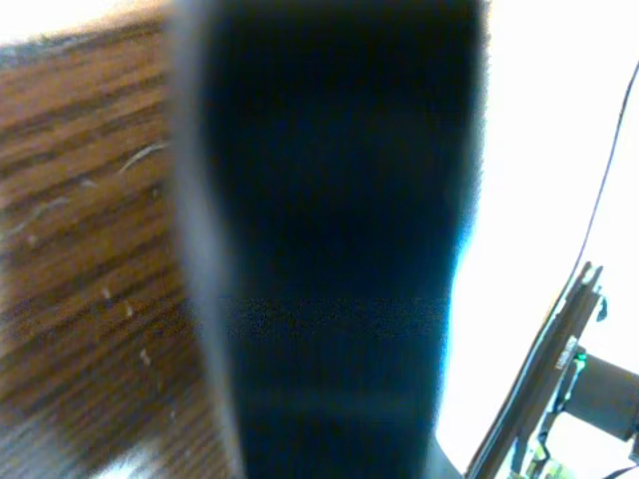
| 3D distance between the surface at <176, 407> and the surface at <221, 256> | 3 centimeters. |
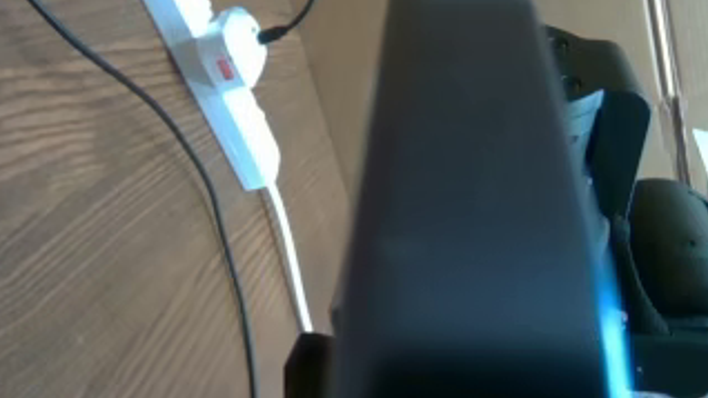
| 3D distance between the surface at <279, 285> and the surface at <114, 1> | 28 centimeters. |
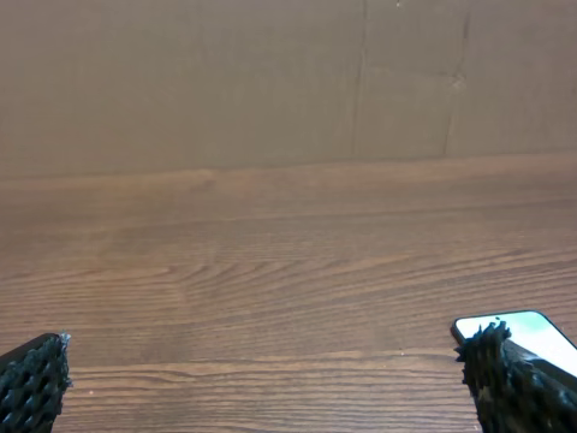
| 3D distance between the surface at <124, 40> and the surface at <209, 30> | 12 centimeters. |
